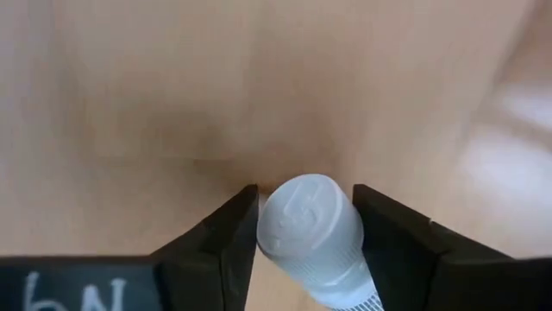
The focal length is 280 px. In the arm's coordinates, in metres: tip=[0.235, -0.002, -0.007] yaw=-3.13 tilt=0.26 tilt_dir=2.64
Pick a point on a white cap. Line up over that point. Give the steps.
White cap: at (309, 229)
Going straight down, the gripper lands at: (301, 203)
Error right in the image ~ -0.006 m, after correcting for the viewing angle (in raw pixels, the point is right of the landing spot)
Error up in the image ~ 0.009 m, after correcting for the viewing angle (in raw pixels, the point is below the landing spot)
Image right, in the arm's axes = (cos(yaw), sin(yaw)) = (cos(-3.13), sin(-3.13)) = (-1.000, -0.012)
Image up, in the arm's axes = (-sin(yaw), cos(yaw)) = (0.012, -1.000)
Move = error right * image right + error up * image up = -0.006 * (-1.000, -0.012) + 0.009 * (0.012, -1.000) = (0.006, -0.009) m
Target = tip + move = (0.235, -0.002) + (0.006, -0.009) = (0.241, -0.011) m
Distance to move = sqrt(0.006**2 + (-0.009)**2) = 0.011 m
Lined up before moving (within 0.02 m)? 0.011 < 0.02, so yes
